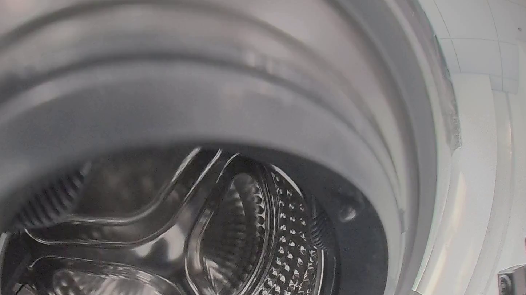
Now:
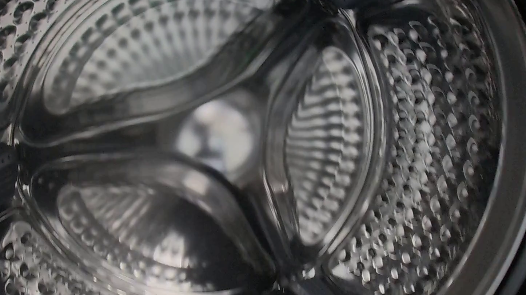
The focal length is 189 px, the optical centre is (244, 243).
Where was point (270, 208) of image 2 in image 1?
[192, 285]
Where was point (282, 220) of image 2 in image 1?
[200, 290]
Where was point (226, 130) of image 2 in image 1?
[164, 244]
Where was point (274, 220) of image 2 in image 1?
[196, 291]
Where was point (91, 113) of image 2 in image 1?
[77, 226]
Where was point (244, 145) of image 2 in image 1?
[174, 253]
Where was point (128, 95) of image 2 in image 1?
[103, 220]
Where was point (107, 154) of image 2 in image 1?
[89, 253]
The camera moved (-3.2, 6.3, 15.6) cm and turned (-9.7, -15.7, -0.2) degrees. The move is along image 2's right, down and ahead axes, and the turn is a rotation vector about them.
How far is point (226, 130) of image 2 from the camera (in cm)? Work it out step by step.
In image 1: (164, 244)
Lens distortion: too large to triangulate
Depth ≈ 17.2 cm
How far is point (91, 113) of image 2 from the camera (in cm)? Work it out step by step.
In image 1: (77, 226)
Lens distortion: too large to triangulate
Depth ≈ 13.8 cm
